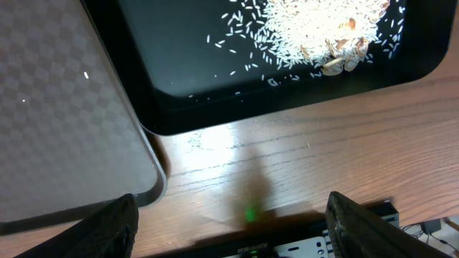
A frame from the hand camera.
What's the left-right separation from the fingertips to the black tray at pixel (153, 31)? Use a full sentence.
Relative to the jaws, the side-to-side position of the black tray at pixel (153, 31) is 7.0 cm left.
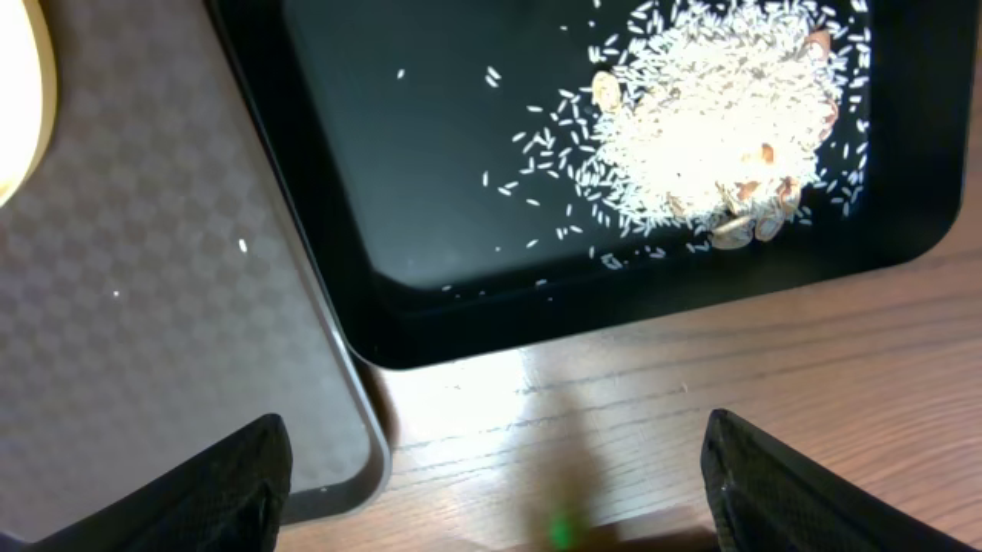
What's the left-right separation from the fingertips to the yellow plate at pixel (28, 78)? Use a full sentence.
Relative to the jaws, the side-to-side position of the yellow plate at pixel (28, 78) is 20.6 cm left.
